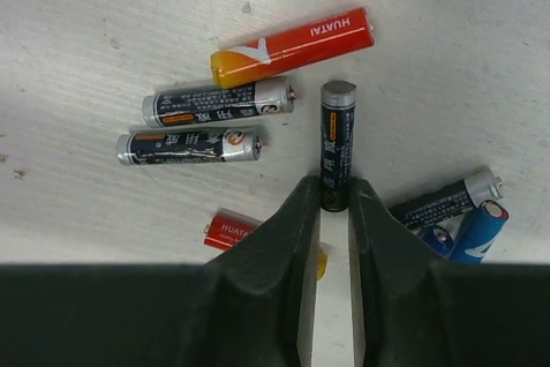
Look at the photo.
Q1. To reach the orange-red battery at <293, 46> in this image, which way should the dark grey battery at <337, 137> go vertically?
A1. up

Q2. Is the measured width of the orange-red battery at <293, 46> below 0.023 m? Return a boolean.
A2. True

